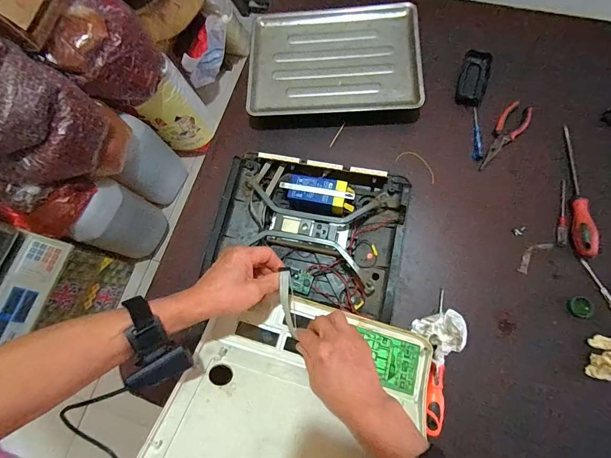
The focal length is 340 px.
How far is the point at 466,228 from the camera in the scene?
2.005ft

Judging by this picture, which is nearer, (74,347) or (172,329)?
(74,347)

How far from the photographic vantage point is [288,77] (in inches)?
27.52

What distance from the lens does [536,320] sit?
55.8 centimetres

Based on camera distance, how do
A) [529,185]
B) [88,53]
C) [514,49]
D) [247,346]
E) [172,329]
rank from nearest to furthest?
[172,329]
[247,346]
[529,185]
[514,49]
[88,53]

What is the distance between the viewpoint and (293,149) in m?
0.684

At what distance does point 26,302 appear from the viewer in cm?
94.0

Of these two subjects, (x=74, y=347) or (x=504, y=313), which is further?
(x=504, y=313)

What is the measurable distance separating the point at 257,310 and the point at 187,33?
1.249 meters

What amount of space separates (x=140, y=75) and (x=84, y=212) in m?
0.464

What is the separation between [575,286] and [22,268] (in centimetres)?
127.4

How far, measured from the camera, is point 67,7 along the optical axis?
3.153ft

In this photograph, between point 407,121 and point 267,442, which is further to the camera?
point 407,121

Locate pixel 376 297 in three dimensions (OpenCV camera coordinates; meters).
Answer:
(0.116, 0.112, 0.556)

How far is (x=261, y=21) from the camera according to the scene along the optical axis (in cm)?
74.0

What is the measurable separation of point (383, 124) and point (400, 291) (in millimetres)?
337

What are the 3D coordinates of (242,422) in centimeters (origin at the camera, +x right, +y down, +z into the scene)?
(-7.8, 23.9, 42.1)

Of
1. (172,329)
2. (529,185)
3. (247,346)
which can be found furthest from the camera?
(529,185)

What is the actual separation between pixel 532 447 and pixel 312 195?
20.38 inches

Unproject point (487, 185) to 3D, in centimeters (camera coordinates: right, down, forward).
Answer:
(34.0, -8.1, 63.4)

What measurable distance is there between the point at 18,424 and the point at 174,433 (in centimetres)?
14.9

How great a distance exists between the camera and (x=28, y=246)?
93.3 centimetres

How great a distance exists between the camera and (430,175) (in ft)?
2.114
